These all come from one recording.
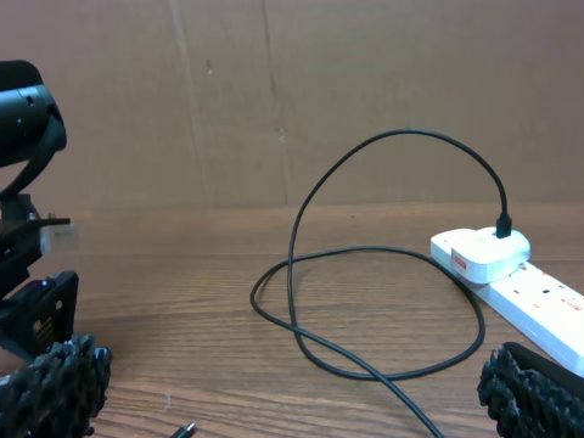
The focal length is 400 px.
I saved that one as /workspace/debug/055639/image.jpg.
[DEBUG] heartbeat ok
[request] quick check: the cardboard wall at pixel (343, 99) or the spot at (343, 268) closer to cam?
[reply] the spot at (343, 268)
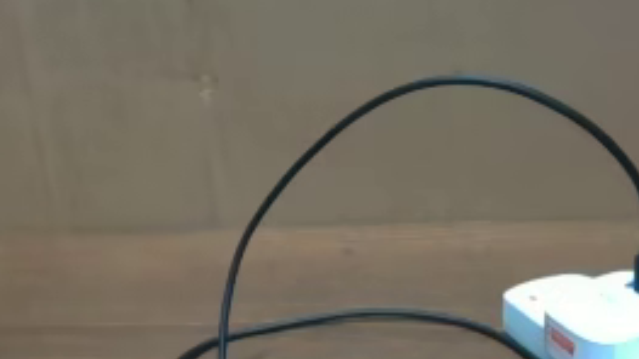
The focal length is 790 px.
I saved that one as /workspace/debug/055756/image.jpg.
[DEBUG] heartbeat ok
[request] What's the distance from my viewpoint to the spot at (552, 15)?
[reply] about 56.9 cm
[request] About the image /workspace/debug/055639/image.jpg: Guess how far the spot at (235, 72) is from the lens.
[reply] about 58.7 cm
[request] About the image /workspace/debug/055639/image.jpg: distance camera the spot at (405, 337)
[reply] about 35.4 cm
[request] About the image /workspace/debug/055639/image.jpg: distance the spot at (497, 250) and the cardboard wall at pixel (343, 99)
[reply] about 31.0 cm
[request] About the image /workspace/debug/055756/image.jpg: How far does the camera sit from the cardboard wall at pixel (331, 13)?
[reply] about 58.6 cm
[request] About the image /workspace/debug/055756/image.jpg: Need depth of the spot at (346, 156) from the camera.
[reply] about 62.2 cm
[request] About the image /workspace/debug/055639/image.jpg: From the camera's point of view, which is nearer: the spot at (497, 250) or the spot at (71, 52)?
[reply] the spot at (497, 250)
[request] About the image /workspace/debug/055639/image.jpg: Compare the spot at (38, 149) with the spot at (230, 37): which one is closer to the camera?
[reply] the spot at (38, 149)
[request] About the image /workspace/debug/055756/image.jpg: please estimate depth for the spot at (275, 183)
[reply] about 63.9 cm
